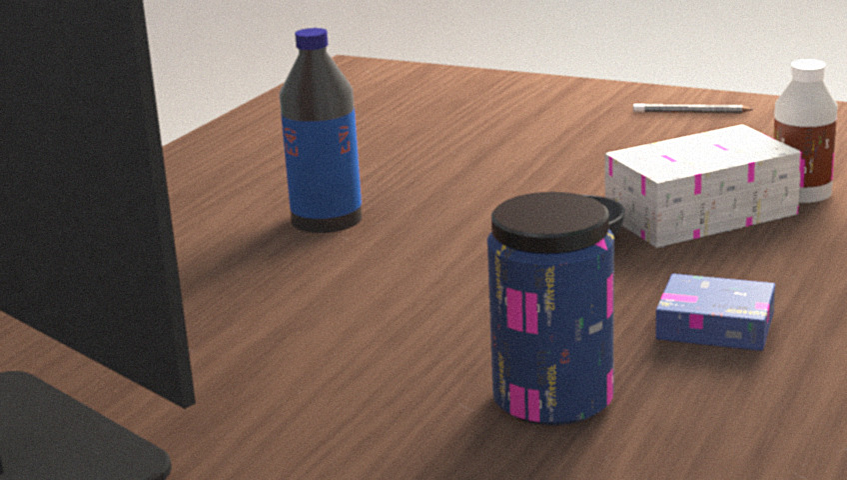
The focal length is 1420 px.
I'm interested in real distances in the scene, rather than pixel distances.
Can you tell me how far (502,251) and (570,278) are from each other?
0.164 ft

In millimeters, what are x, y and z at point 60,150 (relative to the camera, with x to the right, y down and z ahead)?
(-196, -48, 766)

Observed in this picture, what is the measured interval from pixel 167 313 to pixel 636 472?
35.8cm

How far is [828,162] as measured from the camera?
1344 mm

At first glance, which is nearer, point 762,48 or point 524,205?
point 524,205

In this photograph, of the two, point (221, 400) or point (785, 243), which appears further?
point (785, 243)

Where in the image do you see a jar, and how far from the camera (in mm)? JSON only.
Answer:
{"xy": [551, 307], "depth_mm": 957}

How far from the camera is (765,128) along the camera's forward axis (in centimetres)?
155.4

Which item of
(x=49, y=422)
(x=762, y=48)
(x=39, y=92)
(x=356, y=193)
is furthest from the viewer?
(x=762, y=48)

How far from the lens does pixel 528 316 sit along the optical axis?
964 mm

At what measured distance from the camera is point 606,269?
38.07 inches

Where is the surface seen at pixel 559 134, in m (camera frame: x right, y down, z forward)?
(0.151, -0.117, 1.571)

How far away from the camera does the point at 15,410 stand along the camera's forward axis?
103.9 cm

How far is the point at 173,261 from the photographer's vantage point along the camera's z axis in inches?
28.72

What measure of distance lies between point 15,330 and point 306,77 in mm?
342

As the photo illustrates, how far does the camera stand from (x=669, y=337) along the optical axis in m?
1.10

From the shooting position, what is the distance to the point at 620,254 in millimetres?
1264

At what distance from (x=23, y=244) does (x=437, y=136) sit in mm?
803
